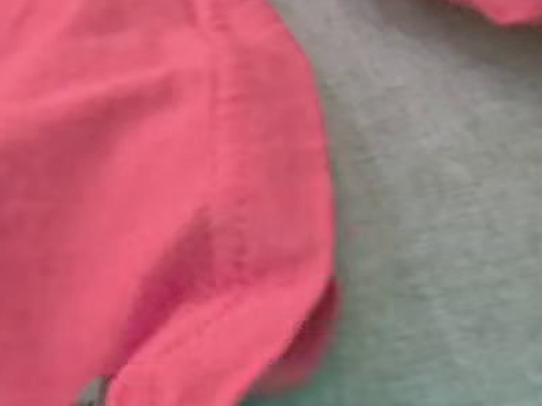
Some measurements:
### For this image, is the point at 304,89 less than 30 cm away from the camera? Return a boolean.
True

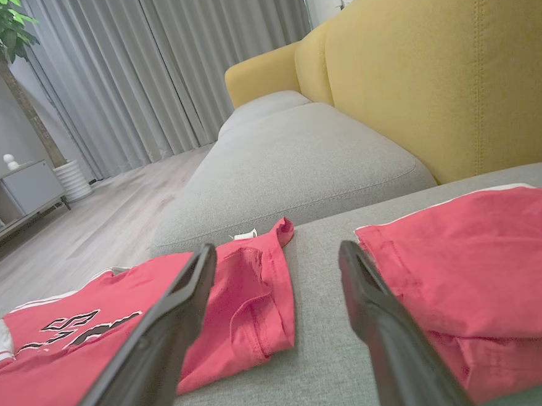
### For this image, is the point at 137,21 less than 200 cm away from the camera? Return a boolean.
False

